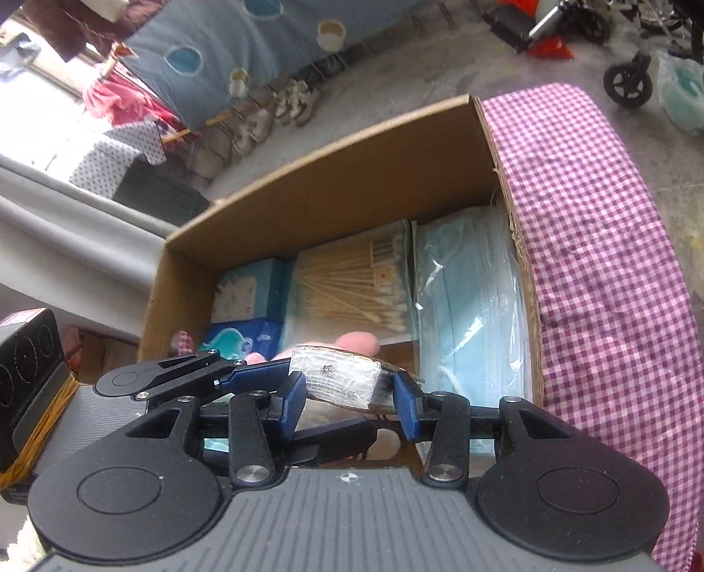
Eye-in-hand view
Report the depth value at the point at (x=261, y=40).
Answer: 44 inches.
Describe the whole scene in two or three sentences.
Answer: A black and grey gripper holds a small, pale wrapped item above an open cardboard box containing cotton swabs, a clear pack of light blue face masks and other small packages. The box sits on a surface covered with a checked cloth. Behind it is a concrete floor with shoes, a blue patterned cloth, hanging fabric and some wheeled equipment.
I need to know which of the magenta checked cloth near (x=594, y=220) and the point at (x=169, y=81) is farther from the camera.
Answer: The point at (x=169, y=81).
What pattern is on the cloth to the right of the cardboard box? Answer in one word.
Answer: Checked
how far away is the pack near (x=341, y=379) from the camera in this shot
Answer: 5 inches.
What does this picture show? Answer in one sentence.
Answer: A gripper holds a small whitish item over an open cardboard box of packaged supplies.
